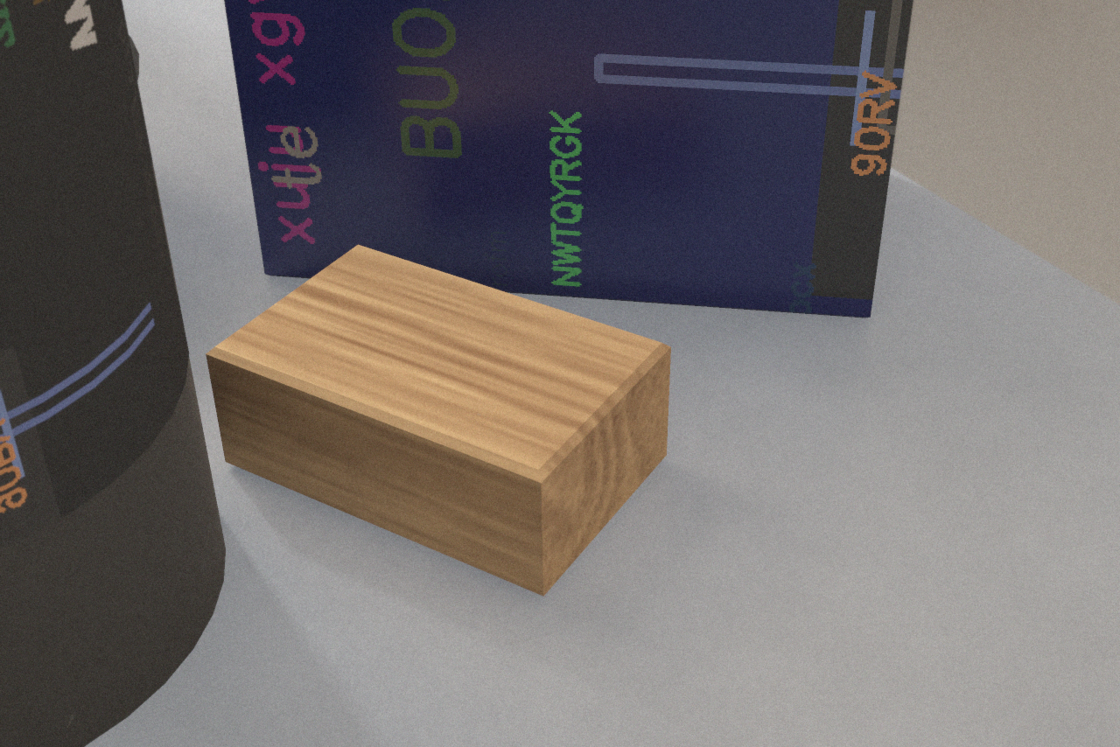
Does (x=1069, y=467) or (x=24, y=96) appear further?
(x=1069, y=467)

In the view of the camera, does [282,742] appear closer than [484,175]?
Yes

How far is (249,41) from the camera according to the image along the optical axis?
28.4 centimetres

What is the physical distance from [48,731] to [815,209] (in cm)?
16.9

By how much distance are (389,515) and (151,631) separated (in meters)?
0.046

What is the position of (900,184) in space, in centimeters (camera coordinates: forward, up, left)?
(34.8, 4.5, -8.1)

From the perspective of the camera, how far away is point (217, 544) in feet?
0.772

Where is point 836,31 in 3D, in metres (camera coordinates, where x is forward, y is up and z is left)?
(0.266, 0.062, -0.050)

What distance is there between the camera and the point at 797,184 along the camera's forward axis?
28.5cm

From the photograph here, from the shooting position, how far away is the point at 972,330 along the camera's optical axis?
0.297m

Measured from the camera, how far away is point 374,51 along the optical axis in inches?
11.09

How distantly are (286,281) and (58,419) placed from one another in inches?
5.21

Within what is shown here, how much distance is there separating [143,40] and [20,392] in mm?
269

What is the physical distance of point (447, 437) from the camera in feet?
0.748

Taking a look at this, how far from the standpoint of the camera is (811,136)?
279mm

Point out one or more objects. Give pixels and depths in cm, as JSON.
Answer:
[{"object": "block", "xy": [445, 412], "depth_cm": 23.3}]

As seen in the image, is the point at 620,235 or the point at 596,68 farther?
the point at 620,235

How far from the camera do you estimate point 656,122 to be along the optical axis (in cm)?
28.2
